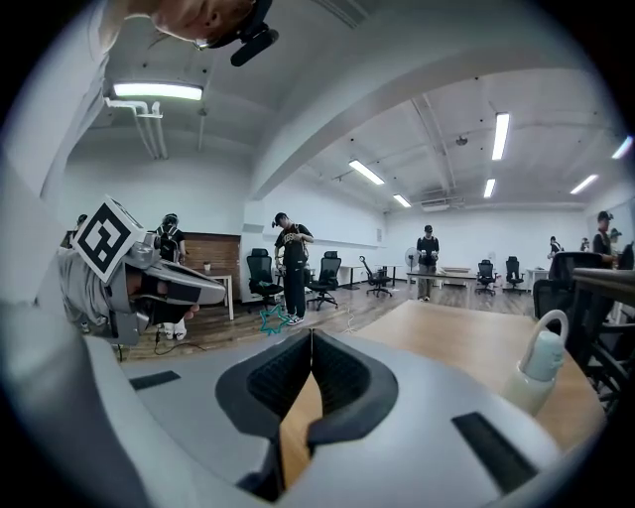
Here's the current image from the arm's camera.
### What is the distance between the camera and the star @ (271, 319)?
About 2.18 m.

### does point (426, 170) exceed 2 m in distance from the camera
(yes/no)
Yes.

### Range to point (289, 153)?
About 1.47 m.

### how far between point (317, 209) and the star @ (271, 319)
About 2.76 m.

